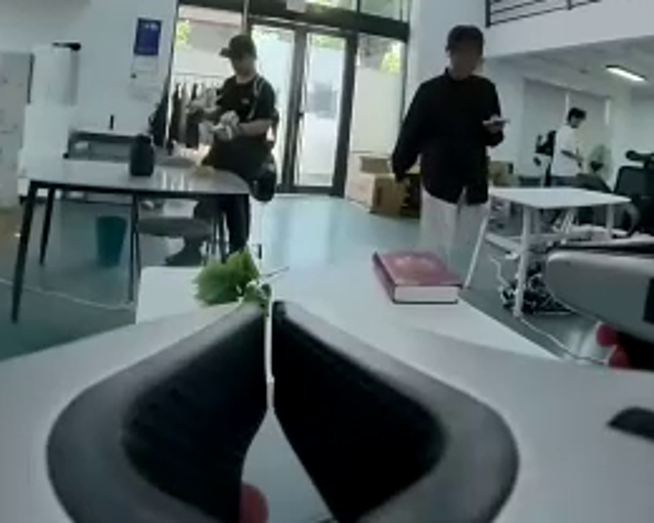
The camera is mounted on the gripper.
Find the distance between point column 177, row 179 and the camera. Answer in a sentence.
The estimated depth of point column 177, row 179 from the camera is 191 cm.
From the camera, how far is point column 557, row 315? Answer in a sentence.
Judging by eye, point column 557, row 315 is 271 cm from the camera.
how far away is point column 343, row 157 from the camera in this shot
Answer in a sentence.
Point column 343, row 157 appears at a camera distance of 548 cm.
